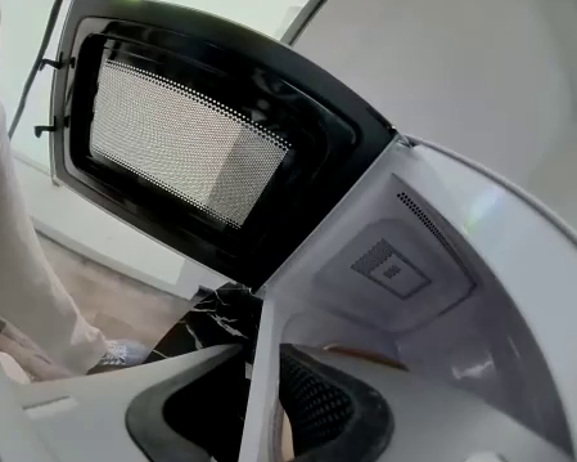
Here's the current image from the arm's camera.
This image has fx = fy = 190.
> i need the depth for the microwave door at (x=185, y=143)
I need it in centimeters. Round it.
approx. 16 centimeters
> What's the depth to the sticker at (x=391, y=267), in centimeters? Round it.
approx. 26 centimeters
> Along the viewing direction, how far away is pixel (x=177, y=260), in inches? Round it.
approx. 29 inches
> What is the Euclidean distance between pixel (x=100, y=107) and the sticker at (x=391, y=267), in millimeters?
approx. 395 millimeters
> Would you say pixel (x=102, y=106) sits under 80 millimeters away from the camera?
no
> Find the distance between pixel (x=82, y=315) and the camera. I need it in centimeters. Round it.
approx. 48 centimeters
